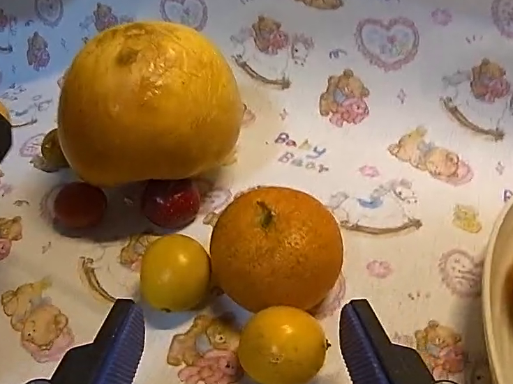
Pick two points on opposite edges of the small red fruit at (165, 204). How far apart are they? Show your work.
Real size ≈ 2.7 cm
Endpoints: (141, 205), (200, 203)
Size in the image = √((200 - 141)² + (205 - 203)²) = 59 px
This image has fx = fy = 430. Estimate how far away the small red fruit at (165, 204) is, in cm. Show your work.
Depth = focal length · real size / size in the image = 430 · 2.7 / 59 = 19.7 cm
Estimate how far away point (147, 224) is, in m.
0.20
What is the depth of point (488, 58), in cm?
19.0
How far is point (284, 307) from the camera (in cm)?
13.6
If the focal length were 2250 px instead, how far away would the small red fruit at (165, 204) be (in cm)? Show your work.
Depth = focal length · real size / size in the image = 2250 · 2.7 / 59 = 103.0 cm
